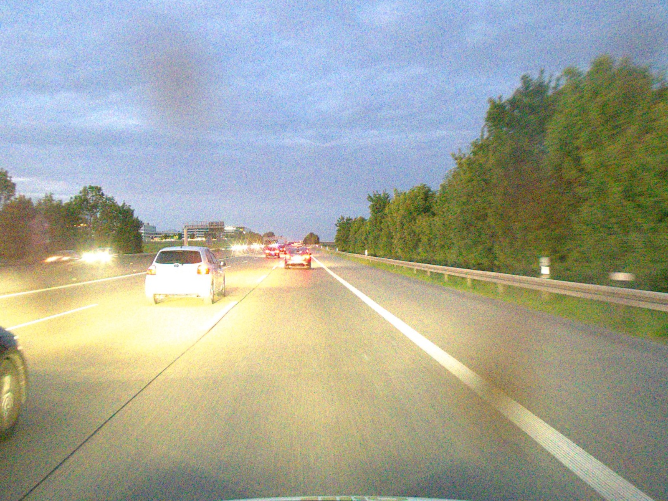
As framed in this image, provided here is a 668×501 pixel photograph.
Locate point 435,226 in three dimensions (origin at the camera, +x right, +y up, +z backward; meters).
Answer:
(7.13, 1.63, -47.73)

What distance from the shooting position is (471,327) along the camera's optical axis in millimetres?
13327

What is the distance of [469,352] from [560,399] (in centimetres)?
324

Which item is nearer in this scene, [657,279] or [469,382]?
[469,382]

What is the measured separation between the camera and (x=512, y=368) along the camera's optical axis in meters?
8.79

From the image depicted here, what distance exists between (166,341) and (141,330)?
6.13 ft

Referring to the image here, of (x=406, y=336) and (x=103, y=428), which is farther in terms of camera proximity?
(x=406, y=336)

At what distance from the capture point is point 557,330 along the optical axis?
12.9 metres

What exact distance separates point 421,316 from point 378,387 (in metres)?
7.83

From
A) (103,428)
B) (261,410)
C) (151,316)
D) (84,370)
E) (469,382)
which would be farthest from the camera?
(151,316)

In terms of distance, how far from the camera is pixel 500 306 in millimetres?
18215

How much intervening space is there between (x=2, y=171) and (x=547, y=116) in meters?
61.5

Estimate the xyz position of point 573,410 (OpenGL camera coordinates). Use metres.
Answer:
(2.31, -1.47, -6.57)

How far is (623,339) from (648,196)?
9307 mm

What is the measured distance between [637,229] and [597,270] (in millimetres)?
2013

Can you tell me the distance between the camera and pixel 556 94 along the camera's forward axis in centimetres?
2852

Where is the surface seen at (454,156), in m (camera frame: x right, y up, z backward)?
(7.31, 5.44, -40.94)

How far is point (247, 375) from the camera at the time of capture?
821cm

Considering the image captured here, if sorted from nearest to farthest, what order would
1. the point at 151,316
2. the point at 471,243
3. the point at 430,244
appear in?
the point at 151,316 < the point at 471,243 < the point at 430,244

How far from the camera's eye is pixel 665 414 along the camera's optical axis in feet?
20.9

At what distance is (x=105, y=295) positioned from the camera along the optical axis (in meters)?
21.6

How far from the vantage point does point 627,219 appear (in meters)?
19.6

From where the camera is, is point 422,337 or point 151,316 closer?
point 422,337
